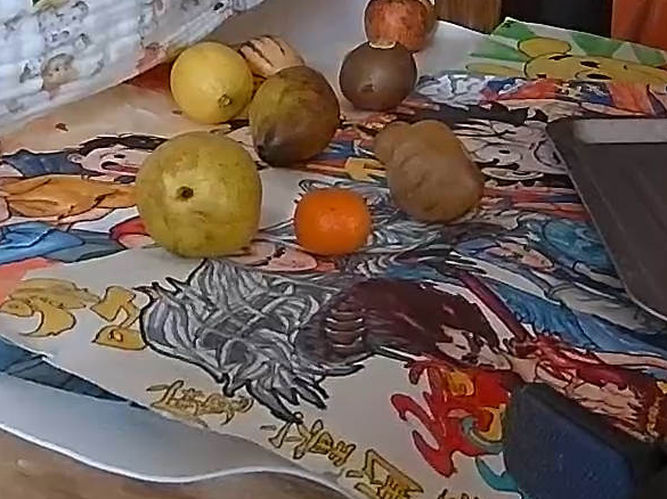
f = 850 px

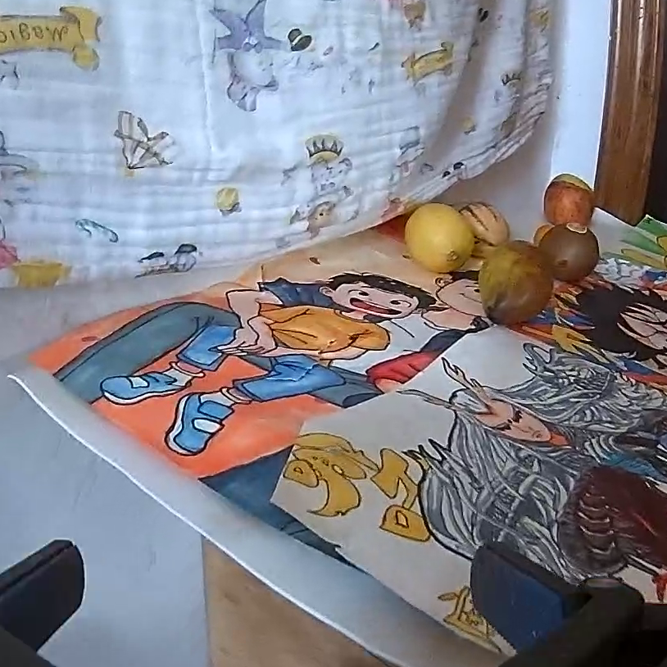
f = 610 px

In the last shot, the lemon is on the right.
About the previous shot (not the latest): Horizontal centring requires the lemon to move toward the right.
